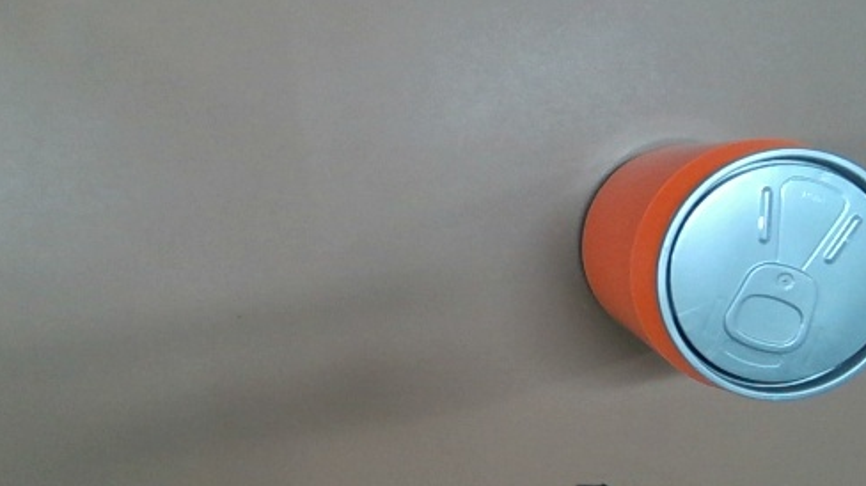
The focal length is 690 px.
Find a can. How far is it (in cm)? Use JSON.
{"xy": [756, 258], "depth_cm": 44.1}
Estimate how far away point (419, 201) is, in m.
0.644
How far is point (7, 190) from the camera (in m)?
0.659
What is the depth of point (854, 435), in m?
0.656
